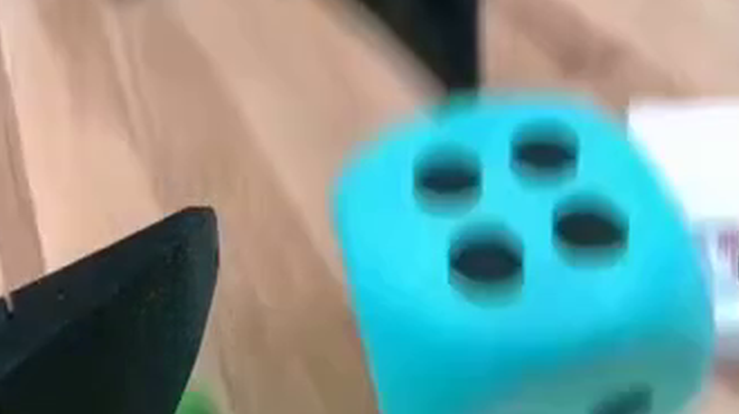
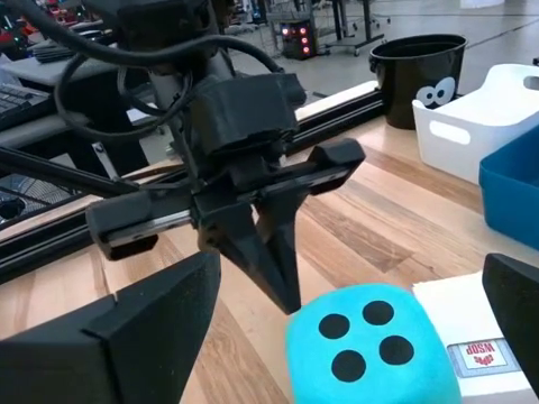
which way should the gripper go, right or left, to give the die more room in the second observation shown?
Left
